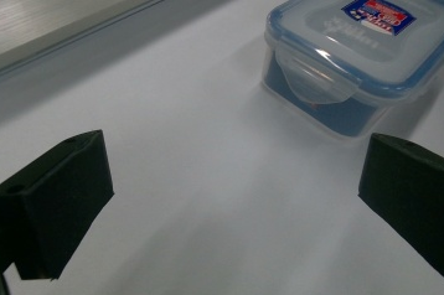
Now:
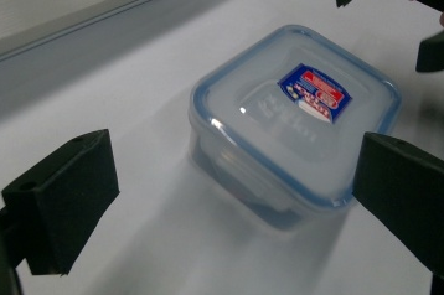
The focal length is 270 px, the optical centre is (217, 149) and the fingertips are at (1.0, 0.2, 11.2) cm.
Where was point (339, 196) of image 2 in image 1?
[402, 84]
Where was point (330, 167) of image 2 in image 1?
[392, 65]
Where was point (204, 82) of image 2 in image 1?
[277, 9]
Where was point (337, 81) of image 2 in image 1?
[401, 6]
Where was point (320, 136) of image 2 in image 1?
[382, 44]
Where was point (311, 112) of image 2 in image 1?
[374, 27]
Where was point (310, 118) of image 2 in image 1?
[373, 32]
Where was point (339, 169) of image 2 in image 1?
[401, 66]
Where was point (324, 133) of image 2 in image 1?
[386, 42]
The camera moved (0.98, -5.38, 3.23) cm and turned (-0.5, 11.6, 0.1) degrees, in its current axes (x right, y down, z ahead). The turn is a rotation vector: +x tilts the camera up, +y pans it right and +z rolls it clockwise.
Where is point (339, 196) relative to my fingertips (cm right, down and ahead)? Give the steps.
Match in image 1: (402, 84)
Lens distortion: small
Without the rotation = (402, 84) rotated by (0.5, -11.6, -0.1) degrees = (331, 88)
Shift in y = 88 - 196 = -108 px
Pixels from centre = 88 - 149 = -61 px
Depth = (focal length * move down - pixels from centre * move ahead) / shift = (270 * (-5.38) - (-61) * 3.23) / (-108) = (-1452.6 - (-197.03)) / (-108) = -1255.57 / (-108) = 11.6 cm
Right of the camera = (x - centre x) * depth / focal length = (339 - 217) * 11.6 / 270 = 5.2 cm
Down from the camera = (y - centre y) * depth / focal length = (196 - 149) * 11.6 / 270 = 2.0 cm
From the fingertips = (right, down, depth) - fingertips = (5.2, 2.0, 11.6) - (1.0, 0.2, 11.2) = (4.2, 1.8, 0.4) cm
Between the fingers? no
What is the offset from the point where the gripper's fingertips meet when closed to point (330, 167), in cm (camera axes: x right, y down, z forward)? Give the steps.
Match in image 1: (392, 65)
Lens distortion: small
Without the rotation = (392, 65) rotated by (0.5, -11.6, -0.1) degrees = (323, 71)
Shift in y = 71 - 167 = -96 px
Pixels from centre = 71 - 149 = -78 px
Depth = (focal length * move down - pixels from centre * move ahead) / shift = (270 * (-5.38) - (-78) * 3.23) / (-96) = (-1452.6 - (-251.94)) / (-96) = -1200.66 / (-96) = 12.5 cm
Right of the camera = (x - centre x) * depth / focal length = (330 - 217) * 12.5 / 270 = 5.2 cm
Down from the camera = (y - centre y) * depth / focal length = (167 - 149) * 12.5 / 270 = 0.8 cm
From the fingertips = (right, down, depth) - fingertips = (5.2, 0.8, 12.5) - (1.0, 0.2, 11.2) = (4.2, 0.6, 1.3) cm
Between the fingers? maybe
